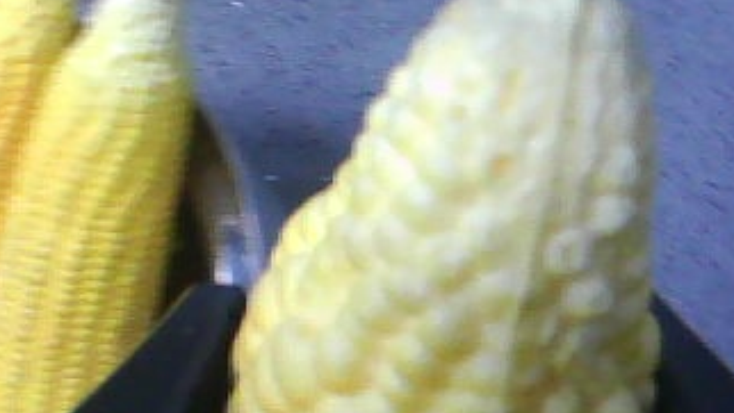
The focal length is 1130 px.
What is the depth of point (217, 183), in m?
0.33
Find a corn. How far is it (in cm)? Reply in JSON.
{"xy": [450, 341], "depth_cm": 8.6}
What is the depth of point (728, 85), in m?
0.47
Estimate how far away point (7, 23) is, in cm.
32.8
